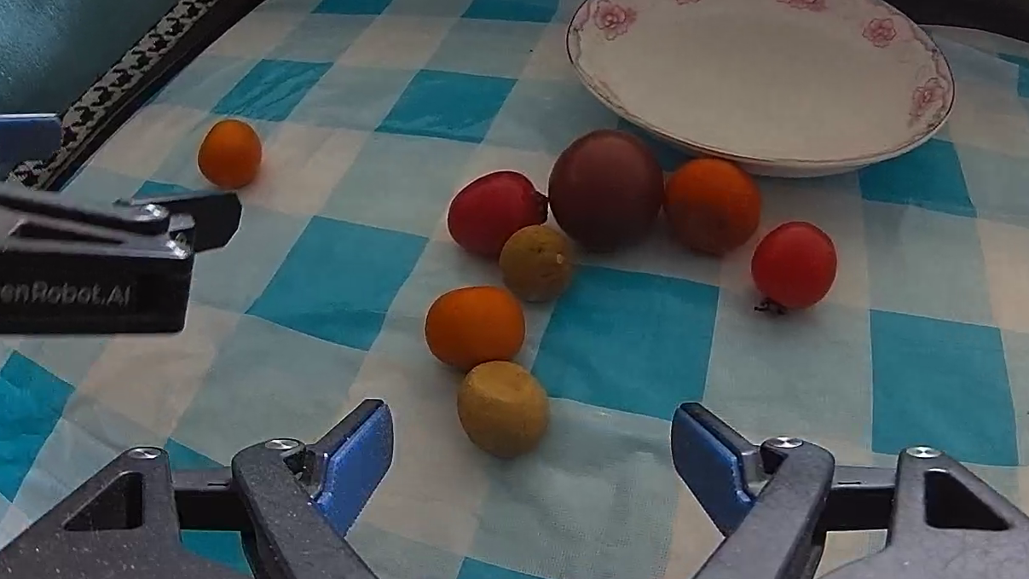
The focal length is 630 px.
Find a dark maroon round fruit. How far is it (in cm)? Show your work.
Position in the image: (606, 184)
Edge pixels: (576, 141), (637, 241)
Size in the image = sqrt((637 - 576)**2 + (241 - 141)**2) = 117 px
Real size ~ 4.1 cm
Distance from the camera = focal length * real size / size in the image = 630 * 4.1 / 117 = 22.1 cm
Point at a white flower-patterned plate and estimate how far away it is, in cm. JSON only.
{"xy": [772, 68], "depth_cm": 28.9}
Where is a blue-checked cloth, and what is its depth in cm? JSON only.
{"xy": [1004, 319], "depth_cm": 18.8}
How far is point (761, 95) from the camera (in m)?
0.277
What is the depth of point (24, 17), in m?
0.239
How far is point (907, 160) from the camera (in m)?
0.247
